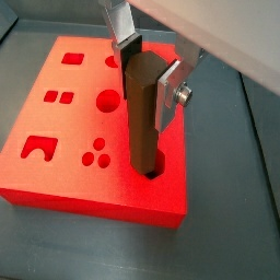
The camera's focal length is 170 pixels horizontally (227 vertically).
distance from the rod at (142, 126) to the spot at (138, 154)? Tell me briefly.

~3.5 centimeters

Distance from camera to the spot at (64, 27): does it exceed 29 centimeters? Answer yes or no.

Yes.

Estimate the camera's range to the rod at (142, 126). Answer in a sentence.

It's 14.1 centimeters away.

Along the optical axis, what's the offset from the spot at (100, 261) to the spot at (163, 49)? Tell me briefly.

9.6 centimeters.

Are the camera and the block at (66, 153) less than 10 centimeters apart? Answer yes or no.

No.

Which is nearer to the camera, would you say: the spot at (138, 154) or the spot at (235, 209)? Tell me briefly.

The spot at (138, 154).

is the spot at (152, 131) nearer to camera compared to the spot at (69, 256)
Answer yes or no.

Yes.

Can you measure the block at (66, 153) to the spot at (152, 131)? Tell me briefly.

11.8 centimeters

